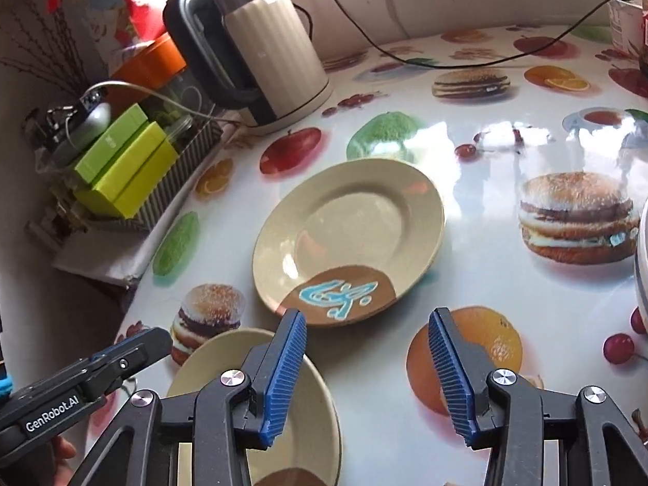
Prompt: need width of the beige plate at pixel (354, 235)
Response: 145 mm

